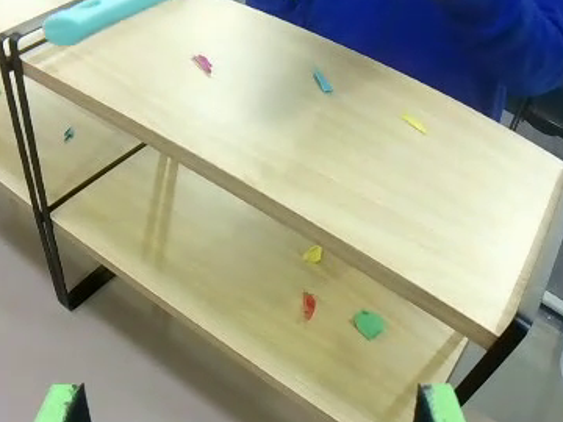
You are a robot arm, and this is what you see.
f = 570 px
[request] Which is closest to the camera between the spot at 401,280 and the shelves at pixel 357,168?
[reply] spot at 401,280
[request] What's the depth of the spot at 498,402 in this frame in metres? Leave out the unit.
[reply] 1.460
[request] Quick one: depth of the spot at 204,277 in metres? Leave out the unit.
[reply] 0.503
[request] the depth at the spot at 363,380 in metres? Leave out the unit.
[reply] 0.450
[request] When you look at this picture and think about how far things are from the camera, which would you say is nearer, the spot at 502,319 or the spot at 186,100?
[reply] spot at 502,319
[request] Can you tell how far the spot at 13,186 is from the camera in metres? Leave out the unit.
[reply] 0.549
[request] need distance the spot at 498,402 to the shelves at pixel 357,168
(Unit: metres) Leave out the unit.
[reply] 1.365
